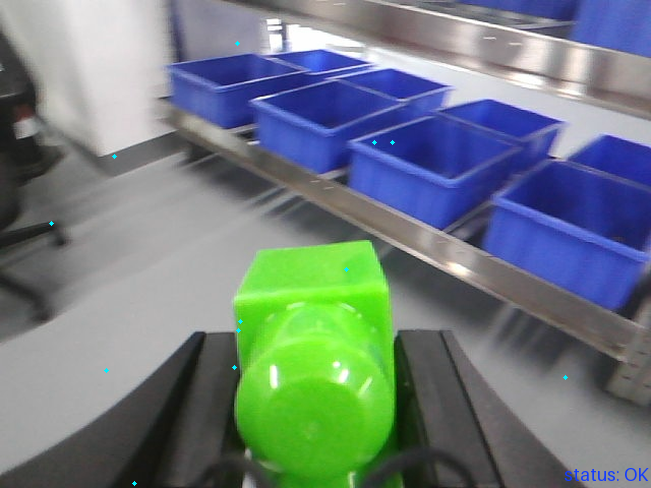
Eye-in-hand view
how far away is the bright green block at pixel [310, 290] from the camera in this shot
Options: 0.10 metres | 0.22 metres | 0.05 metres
0.10 metres
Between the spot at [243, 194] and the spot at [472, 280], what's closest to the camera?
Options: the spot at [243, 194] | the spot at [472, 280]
the spot at [472, 280]
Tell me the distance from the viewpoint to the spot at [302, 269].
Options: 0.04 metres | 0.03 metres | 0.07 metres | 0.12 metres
0.12 metres
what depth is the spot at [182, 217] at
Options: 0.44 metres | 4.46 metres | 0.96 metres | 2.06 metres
2.06 metres
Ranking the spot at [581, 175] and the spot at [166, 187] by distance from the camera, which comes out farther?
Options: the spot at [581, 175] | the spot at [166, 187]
the spot at [166, 187]
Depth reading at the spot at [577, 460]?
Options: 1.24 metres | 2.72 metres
1.24 metres
